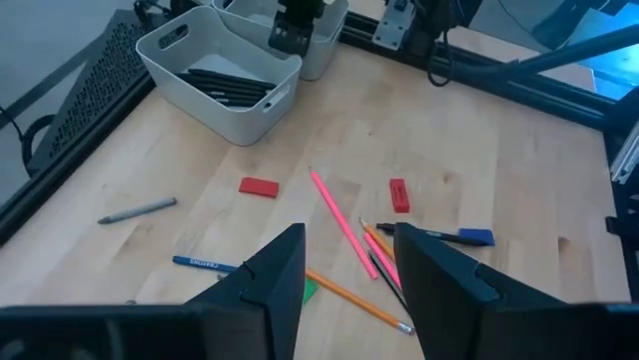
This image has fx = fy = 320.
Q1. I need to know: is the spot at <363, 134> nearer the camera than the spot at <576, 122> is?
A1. Yep.

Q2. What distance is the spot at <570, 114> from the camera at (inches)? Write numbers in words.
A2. Twenty-three inches.

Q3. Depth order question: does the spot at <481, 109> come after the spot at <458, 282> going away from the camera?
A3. Yep.

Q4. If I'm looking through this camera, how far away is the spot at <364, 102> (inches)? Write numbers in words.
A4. Twenty-one inches.

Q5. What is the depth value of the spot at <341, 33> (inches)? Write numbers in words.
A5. Twenty-four inches.

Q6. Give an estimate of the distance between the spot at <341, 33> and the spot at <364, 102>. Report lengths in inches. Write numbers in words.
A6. Six inches.

